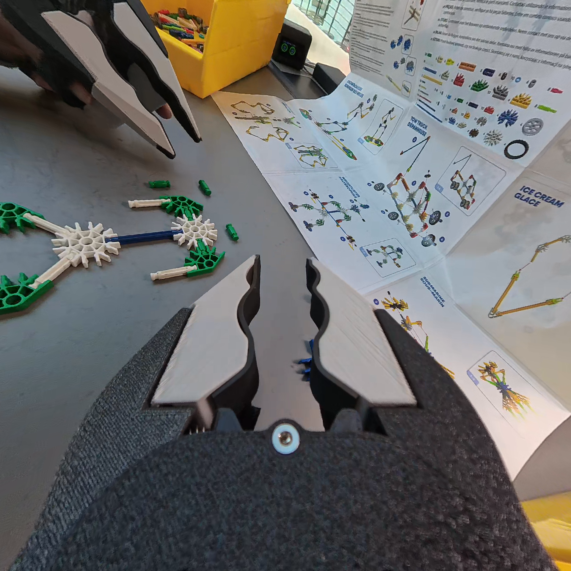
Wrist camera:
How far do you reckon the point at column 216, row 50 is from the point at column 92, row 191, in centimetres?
24.9 cm

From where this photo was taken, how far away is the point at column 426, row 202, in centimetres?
32.2 cm

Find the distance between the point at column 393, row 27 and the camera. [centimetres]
31.8 cm

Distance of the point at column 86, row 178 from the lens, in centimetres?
20.5 cm

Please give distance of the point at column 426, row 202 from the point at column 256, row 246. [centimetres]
24.7 cm

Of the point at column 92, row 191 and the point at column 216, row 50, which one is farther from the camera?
the point at column 216, row 50

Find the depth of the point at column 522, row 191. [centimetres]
23.1 cm

